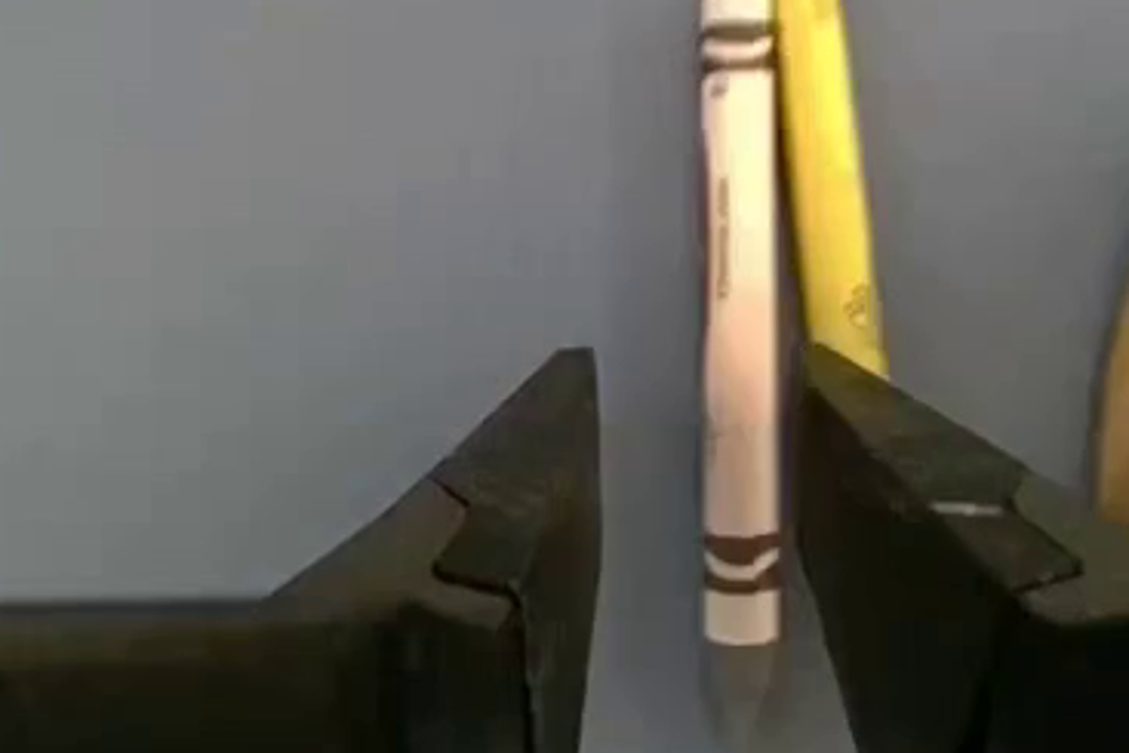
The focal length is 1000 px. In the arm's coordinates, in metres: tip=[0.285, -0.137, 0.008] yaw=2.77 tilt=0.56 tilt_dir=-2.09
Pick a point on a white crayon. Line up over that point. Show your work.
White crayon: pixel (739, 272)
Where the gripper would land: (673, 412)
Offset right in the image ~ 0.006 m
Offset up in the image ~ 0.016 m
Image right, in the arm's axes = (cos(yaw), sin(yaw)) = (cos(2.77), sin(2.77)) = (-0.932, 0.363)
Image up, in the arm's axes = (-sin(yaw), cos(yaw)) = (-0.363, -0.932)
Move = offset right * image right + offset up * image up = 0.006 * (-0.932, 0.363) + 0.016 * (-0.363, -0.932) = (-0.011, -0.013) m
Target = tip + move = (0.285, -0.137) + (-0.011, -0.013) = (0.274, -0.150) m
Distance to move = sqrt((-0.011)**2 + (-0.013)**2) = 0.017 m
Lined up already (within 0.02 m)? 0.017 < 0.02, so yes
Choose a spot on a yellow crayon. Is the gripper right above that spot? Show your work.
Yellow crayon: pixel (825, 121)
Where the gripper would land: (673, 412)
Offset right in the image ~ 0.018 m
Offset up in the image ~ 0.035 m
Image right, in the arm's axes = (cos(yaw), sin(yaw)) = (cos(2.77), sin(2.77)) = (-0.932, 0.363)
Image up, in the arm's axes = (-sin(yaw), cos(yaw)) = (-0.363, -0.932)
Move = offset right * image right + offset up * image up = 0.018 * (-0.932, 0.363) + 0.035 * (-0.363, -0.932) = (-0.029, -0.026) m
Target = tip + move = (0.285, -0.137) + (-0.029, -0.026) = (0.256, -0.163) m
Distance to move = sqrt((-0.029)**2 + (-0.026)**2) = 0.039 m
Lined up (within 0.02 m)? 0.039 >= 0.02, so no
